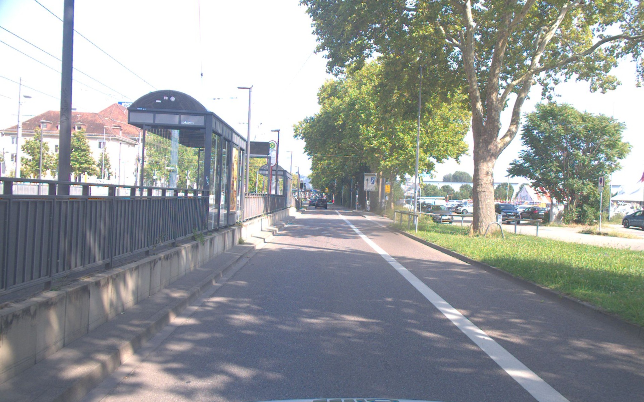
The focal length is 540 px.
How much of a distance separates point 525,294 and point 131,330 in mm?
6110

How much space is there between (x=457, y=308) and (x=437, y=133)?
140 feet

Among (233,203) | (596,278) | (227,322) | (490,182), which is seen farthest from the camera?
(490,182)

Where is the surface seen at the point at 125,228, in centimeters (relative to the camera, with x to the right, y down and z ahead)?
(-247, 36, 663)

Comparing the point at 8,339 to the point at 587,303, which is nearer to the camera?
the point at 8,339

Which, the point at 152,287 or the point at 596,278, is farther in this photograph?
the point at 596,278

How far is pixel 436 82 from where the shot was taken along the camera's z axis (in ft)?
100

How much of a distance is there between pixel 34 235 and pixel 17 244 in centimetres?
30

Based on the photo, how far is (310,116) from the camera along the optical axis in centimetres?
6839

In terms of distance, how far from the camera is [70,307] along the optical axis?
490 cm

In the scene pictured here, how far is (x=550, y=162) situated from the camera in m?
43.7

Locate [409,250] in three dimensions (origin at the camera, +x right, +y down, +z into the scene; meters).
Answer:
(2.30, 1.41, 15.23)

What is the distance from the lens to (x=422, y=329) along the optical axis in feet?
20.6

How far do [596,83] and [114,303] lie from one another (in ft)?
89.1

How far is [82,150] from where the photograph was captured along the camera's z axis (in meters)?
66.1

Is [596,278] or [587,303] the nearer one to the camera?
[587,303]

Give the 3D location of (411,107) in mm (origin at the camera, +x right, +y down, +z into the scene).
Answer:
(4567, -4691, 29331)

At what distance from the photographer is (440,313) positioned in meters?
7.09

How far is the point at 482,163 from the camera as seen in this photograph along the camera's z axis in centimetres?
2224

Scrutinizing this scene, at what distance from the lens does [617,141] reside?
40.1 meters

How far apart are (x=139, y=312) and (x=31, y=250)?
206 centimetres

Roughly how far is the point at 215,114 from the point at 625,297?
28.3ft

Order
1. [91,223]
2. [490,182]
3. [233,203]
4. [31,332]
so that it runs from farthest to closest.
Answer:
[490,182] → [233,203] → [91,223] → [31,332]
